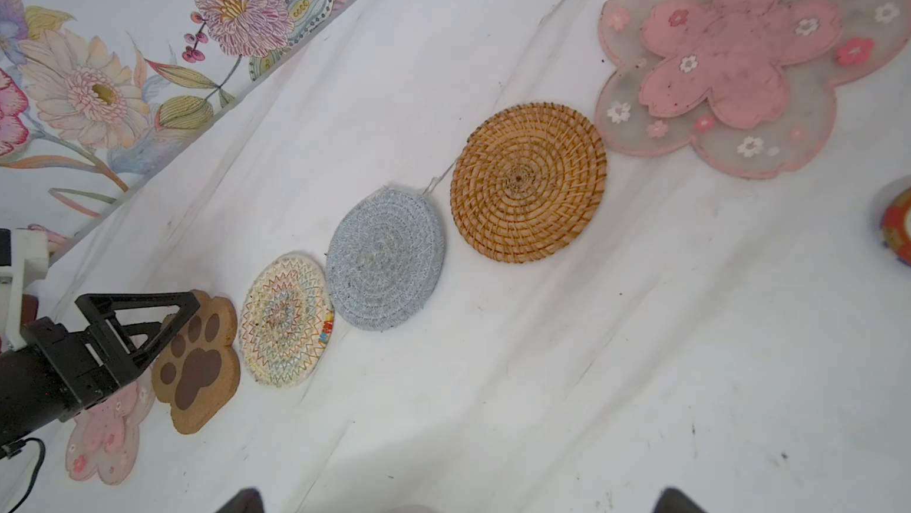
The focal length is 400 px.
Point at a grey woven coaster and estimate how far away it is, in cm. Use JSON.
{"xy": [388, 259], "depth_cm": 30.2}
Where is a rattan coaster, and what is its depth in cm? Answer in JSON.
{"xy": [529, 182], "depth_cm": 26.5}
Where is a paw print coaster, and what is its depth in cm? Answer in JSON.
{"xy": [197, 362], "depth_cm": 37.4}
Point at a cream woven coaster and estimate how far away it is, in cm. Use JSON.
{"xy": [286, 319], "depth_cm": 33.5}
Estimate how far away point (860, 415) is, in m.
0.18
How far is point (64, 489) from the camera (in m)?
0.43
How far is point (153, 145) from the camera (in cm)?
49.9
